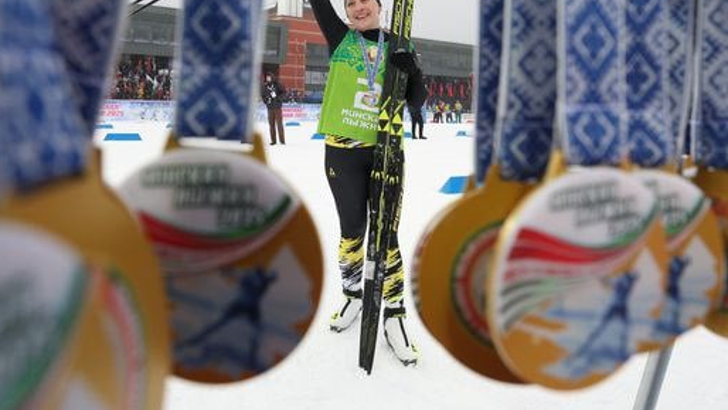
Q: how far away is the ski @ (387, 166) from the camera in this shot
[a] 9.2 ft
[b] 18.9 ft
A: a
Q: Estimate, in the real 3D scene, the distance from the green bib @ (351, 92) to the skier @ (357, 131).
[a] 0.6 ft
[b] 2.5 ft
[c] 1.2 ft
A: a
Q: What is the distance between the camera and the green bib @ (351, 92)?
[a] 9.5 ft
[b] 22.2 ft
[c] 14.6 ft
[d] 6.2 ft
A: a
